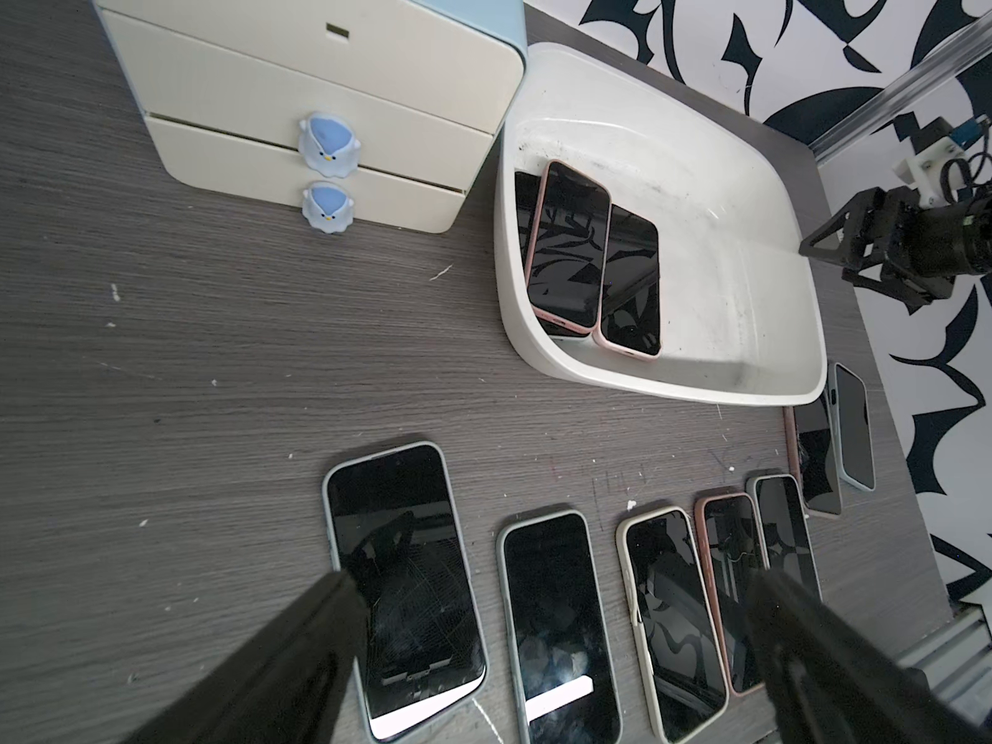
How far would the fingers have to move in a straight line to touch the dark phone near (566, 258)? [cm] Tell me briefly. About 30.4 centimeters.
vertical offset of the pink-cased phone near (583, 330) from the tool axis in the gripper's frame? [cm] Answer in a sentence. The gripper should go 5.2 centimeters down.
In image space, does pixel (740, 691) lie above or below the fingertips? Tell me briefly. Pixel (740, 691) appears below the fingertips in the photo.
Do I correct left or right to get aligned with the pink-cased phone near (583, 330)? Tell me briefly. My answer: right.
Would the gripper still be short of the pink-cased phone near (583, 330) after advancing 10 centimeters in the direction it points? yes
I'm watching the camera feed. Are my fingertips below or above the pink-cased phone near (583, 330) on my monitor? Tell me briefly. The fingertips appear below the pink-cased phone near (583, 330) in the picture.
